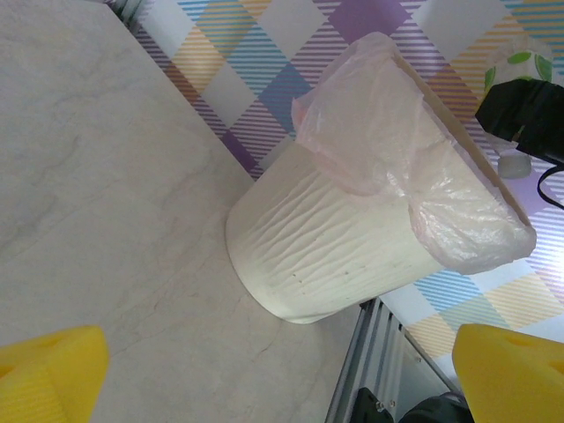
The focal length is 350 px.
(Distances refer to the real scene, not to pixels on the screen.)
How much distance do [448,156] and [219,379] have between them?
0.309 m

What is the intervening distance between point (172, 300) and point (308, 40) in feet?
1.480

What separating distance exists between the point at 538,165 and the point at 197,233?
0.495 metres

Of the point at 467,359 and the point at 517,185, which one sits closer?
the point at 467,359

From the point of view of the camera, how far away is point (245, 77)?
627mm

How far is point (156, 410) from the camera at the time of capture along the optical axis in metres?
0.305

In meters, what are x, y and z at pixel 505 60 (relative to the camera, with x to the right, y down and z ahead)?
(0.290, -0.193, 0.434)

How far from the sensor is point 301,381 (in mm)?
435

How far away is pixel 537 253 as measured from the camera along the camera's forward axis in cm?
54.0

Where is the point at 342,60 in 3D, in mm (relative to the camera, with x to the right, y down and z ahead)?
(66, -154, 349)

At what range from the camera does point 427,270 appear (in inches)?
14.51

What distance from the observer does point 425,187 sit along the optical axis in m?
0.295

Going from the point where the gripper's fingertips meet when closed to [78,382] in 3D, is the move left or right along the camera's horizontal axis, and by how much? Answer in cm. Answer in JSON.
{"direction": "left", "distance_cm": 4.7}

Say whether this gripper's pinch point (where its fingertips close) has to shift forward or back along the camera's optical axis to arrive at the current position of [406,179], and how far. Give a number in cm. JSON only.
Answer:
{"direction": "forward", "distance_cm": 20.6}

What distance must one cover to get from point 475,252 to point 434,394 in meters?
0.438

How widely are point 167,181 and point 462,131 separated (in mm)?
417

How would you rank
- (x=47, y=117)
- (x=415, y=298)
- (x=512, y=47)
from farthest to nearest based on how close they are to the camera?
(x=415, y=298) → (x=512, y=47) → (x=47, y=117)

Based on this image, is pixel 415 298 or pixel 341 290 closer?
pixel 341 290

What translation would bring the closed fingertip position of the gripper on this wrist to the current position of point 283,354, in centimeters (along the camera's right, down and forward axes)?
(0.7, 14.6, 34.6)

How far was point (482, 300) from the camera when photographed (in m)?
0.604

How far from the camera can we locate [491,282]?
586 mm

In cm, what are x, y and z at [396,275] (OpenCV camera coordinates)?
(12.9, 6.8, 37.5)

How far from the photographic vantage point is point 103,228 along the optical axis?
36.6 cm

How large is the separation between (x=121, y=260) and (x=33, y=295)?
0.085 metres

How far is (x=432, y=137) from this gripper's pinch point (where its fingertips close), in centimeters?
24.8

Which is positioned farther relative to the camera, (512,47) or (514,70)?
(512,47)

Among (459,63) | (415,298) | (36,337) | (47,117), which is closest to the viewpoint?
(36,337)
